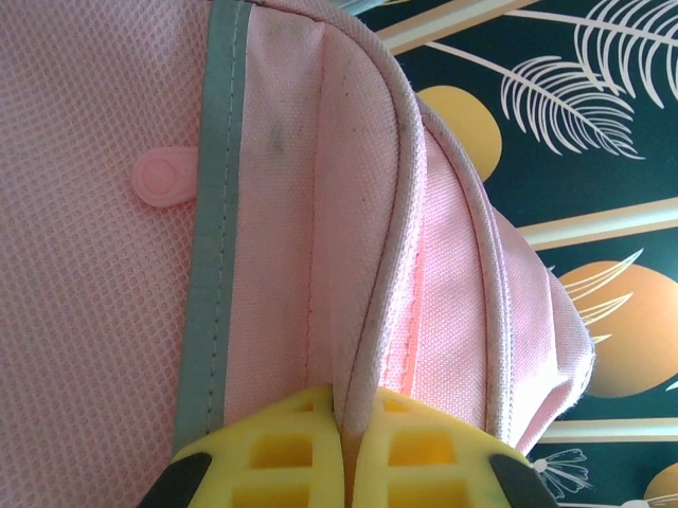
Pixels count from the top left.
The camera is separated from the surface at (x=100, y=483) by 3.2 inches.
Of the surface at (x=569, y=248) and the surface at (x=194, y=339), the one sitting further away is the surface at (x=569, y=248).
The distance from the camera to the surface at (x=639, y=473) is 27.6 inches.
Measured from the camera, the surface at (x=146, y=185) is 3.4 inches away.
